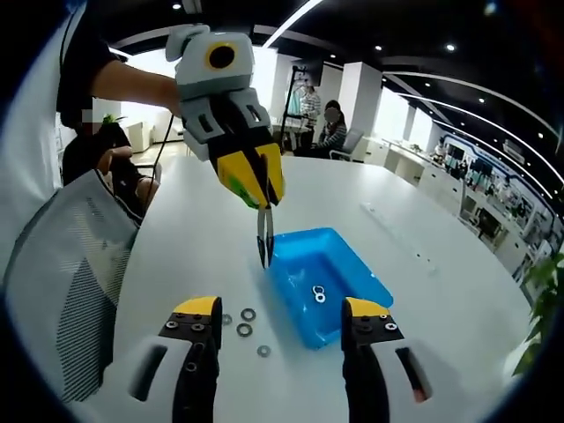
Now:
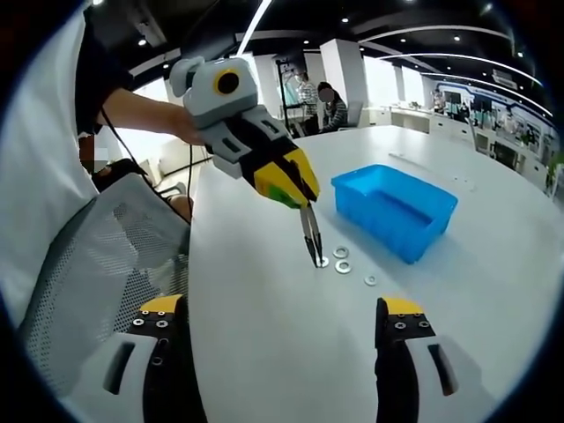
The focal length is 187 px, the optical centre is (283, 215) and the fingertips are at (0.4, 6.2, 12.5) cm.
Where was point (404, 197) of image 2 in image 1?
[343, 270]
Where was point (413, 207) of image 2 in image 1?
[348, 284]
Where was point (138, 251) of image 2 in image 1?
[86, 250]
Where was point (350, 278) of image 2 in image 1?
[247, 342]
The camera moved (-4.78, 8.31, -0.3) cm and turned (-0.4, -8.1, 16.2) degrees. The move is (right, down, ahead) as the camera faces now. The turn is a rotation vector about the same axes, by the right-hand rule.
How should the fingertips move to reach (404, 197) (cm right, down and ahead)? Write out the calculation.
Match in image 1: (343, 270)
Lens distortion: too large to triangulate
Depth ≈ 26.5 cm
Right of the camera ≈ 20.4 cm
Down from the camera ≈ -3.0 cm
From the fingertips = (right, down, depth) - fingertips = (20.4, -3.0, 26.5) - (0.4, 6.2, 12.5) = (20.0, -9.2, 14.0) cm
Would closing now pinch that exact spot? no
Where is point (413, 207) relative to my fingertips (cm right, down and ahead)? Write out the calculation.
Match in image 1: (348, 284)
Lens distortion: too large to triangulate
Depth ≈ 25.0 cm
Right of the camera ≈ 21.2 cm
Down from the camera ≈ -1.3 cm
From the fingertips = (right, down, depth) - fingertips = (21.2, -1.3, 25.0) - (0.4, 6.2, 12.5) = (20.8, -7.5, 12.5) cm
Would closing now pinch that exact spot? no
